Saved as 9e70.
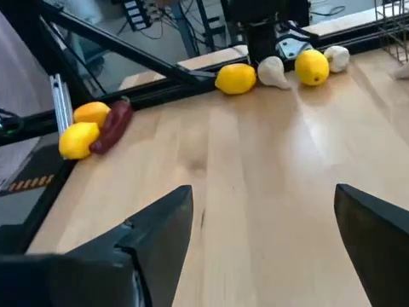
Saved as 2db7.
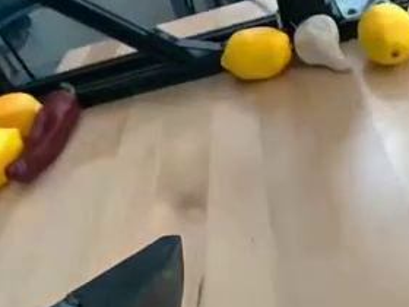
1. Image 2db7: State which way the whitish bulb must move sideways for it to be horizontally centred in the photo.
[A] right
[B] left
B
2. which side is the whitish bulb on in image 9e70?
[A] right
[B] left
A
